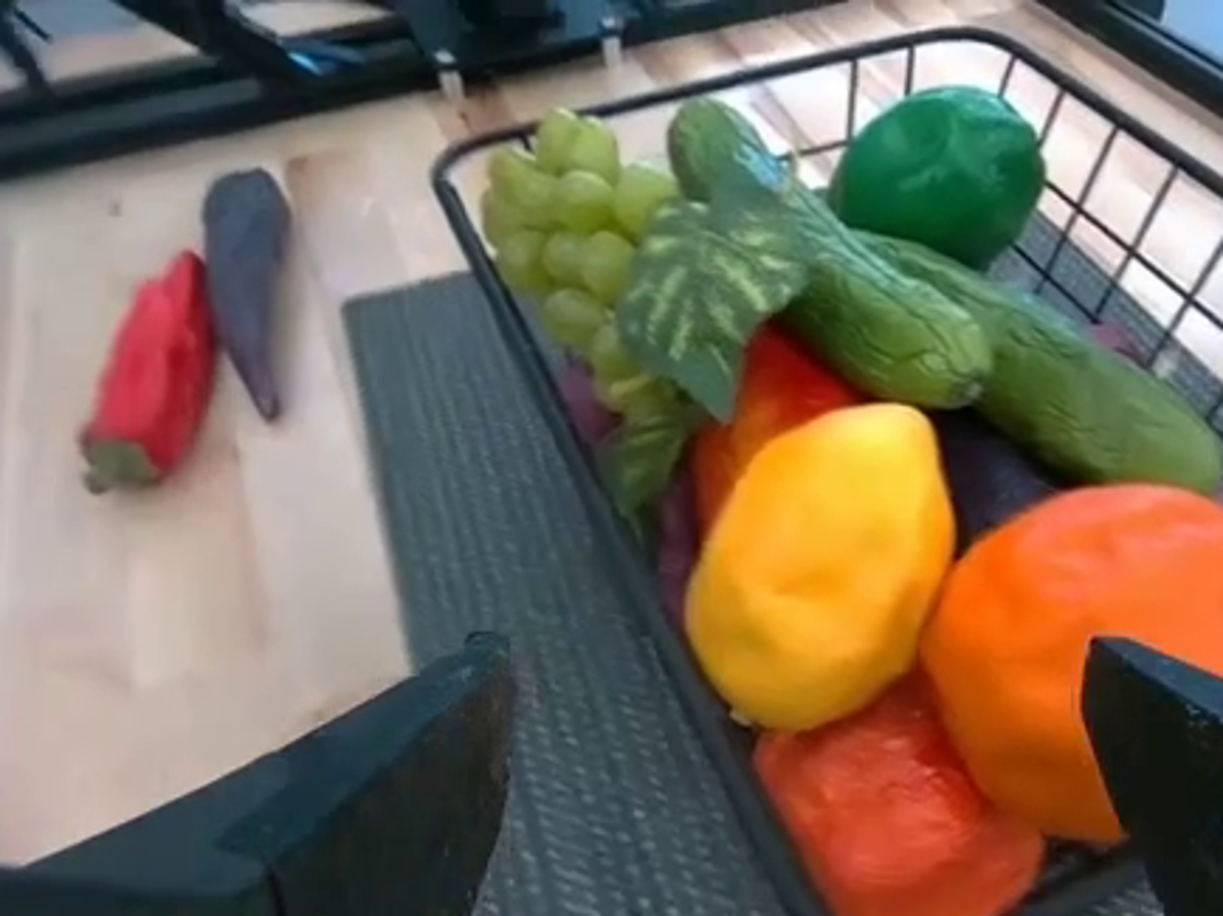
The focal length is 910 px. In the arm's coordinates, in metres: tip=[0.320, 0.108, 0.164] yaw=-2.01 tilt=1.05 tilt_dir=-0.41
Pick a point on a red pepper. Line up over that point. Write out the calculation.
Red pepper: pixel (156, 379)
Going straight down, the gripper lands at: (805, 846)
Error right in the picture ≈ -0.258 m
Error up in the picture ≈ 0.227 m
Picture right, in the arm's axes = (cos(yaw), sin(yaw)) = (cos(-2.01), sin(-2.01)) = (-0.425, -0.905)
Picture up, in the arm's axes = (-sin(yaw), cos(yaw)) = (0.905, -0.425)
Move = error right × picture right + error up × picture up = -0.258 × (-0.425, -0.905) + 0.227 × (0.905, -0.425) = (0.315, 0.137) m
New position = tip + move = (0.320, 0.108) + (0.315, 0.137) = (0.635, 0.245) m
Length of the move = √(0.315² + 0.137²) = 0.344 m
Lined up already (within 0.02 m)? 0.344 ≥ 0.02, so no
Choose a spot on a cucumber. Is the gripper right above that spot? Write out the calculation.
Cucumber: pixel (1077, 404)
Going straight down, the gripper lands at: (805, 846)
Error right in the picture ≈ 0.078 m
Error up in the picture ≈ 0.121 m
Picture right, in the arm's axes = (cos(yaw), sin(yaw)) = (cos(-2.01), sin(-2.01)) = (-0.425, -0.905)
Picture up, in the arm's axes = (-sin(yaw), cos(yaw)) = (0.905, -0.425)
Move = error right × picture right + error up × picture up = 0.078 × (-0.425, -0.905) + 0.121 × (0.905, -0.425) = (0.076, -0.122) m
New position = tip + move = (0.320, 0.108) + (0.076, -0.122) = (0.396, -0.014) m
Length of the move = √(0.076² + (-0.122)²) = 0.144 m
Lined up (within 0.02 m)? 0.144 ≥ 0.02, so no
